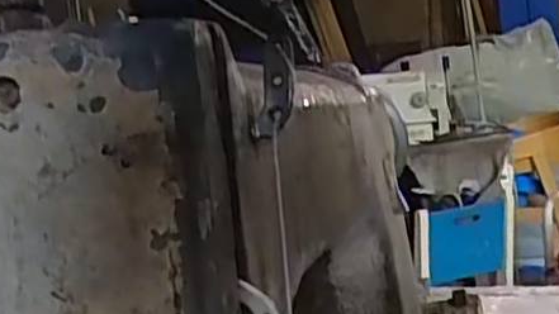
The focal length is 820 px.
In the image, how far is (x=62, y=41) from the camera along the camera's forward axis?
0.568 feet

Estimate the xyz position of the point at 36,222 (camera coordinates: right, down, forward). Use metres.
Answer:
(-0.053, 0.014, 0.177)

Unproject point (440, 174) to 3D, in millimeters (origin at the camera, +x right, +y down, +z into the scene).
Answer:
(404, 43, 2088)

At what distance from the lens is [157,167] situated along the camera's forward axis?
0.172 m

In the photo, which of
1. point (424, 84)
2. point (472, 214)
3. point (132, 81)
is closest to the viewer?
point (132, 81)

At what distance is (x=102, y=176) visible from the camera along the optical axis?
0.173 metres

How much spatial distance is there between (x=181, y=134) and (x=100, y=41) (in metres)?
0.026

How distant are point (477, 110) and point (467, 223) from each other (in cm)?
92.1

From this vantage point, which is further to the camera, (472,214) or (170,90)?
(472,214)

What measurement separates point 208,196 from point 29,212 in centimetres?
3.9

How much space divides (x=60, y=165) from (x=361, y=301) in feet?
1.043

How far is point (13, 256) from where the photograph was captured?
17.8cm

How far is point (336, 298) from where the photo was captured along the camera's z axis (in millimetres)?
463

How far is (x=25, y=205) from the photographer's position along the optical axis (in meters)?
0.177

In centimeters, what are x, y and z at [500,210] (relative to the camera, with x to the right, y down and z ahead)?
(54.8, 13.4, 207.0)

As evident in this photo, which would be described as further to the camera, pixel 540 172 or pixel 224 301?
pixel 540 172

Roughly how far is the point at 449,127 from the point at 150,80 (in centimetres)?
219.4

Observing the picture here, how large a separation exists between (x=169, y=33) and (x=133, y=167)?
1.18 inches

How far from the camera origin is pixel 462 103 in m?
2.811

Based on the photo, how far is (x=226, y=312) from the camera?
0.188 m

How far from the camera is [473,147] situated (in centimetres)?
211.6

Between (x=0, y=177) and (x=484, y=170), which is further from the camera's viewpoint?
(x=484, y=170)

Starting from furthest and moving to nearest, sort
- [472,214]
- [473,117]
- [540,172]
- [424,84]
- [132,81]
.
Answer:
[473,117]
[540,172]
[424,84]
[472,214]
[132,81]
